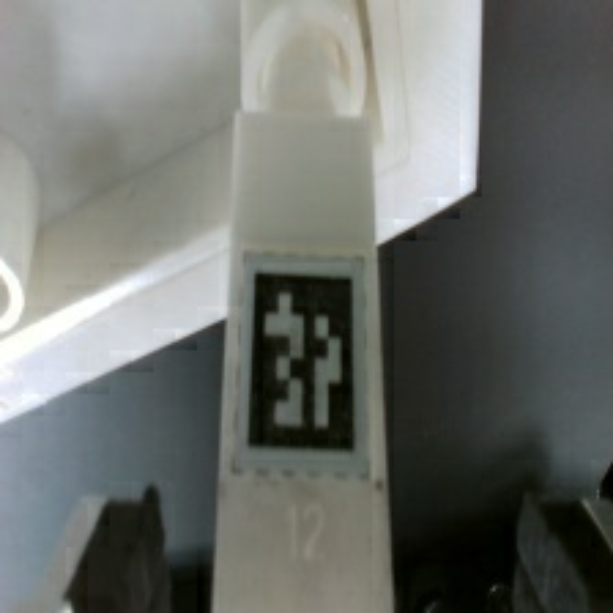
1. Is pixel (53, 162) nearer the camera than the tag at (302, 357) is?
no
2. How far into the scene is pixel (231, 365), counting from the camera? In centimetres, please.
9cm
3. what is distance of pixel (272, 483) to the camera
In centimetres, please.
8cm
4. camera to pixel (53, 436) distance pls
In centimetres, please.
26cm
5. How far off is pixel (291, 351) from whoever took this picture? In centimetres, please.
9cm
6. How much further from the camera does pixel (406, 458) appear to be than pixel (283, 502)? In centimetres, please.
25cm
